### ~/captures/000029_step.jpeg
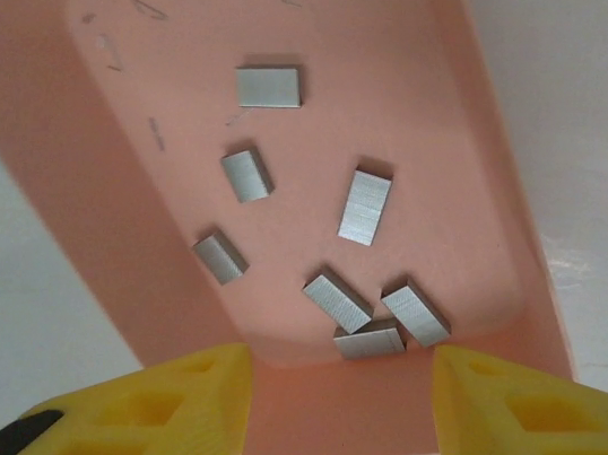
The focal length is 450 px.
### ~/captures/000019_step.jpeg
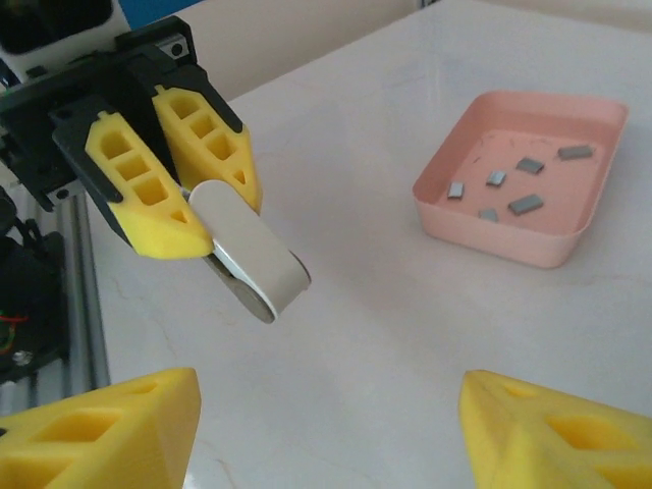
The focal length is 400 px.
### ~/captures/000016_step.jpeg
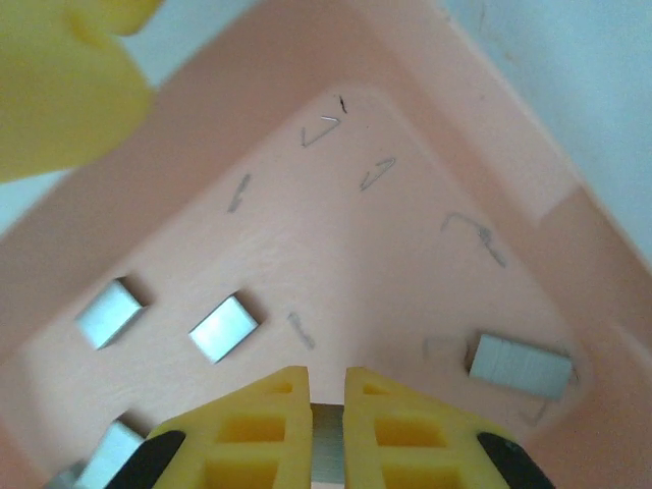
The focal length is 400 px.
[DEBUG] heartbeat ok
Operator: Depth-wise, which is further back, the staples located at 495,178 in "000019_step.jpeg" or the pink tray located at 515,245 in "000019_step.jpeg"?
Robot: staples
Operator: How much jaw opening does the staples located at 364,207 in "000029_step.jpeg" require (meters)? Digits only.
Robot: 0.013
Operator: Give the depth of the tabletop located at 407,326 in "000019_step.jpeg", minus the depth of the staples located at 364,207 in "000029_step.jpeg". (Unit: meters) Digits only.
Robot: 0.146
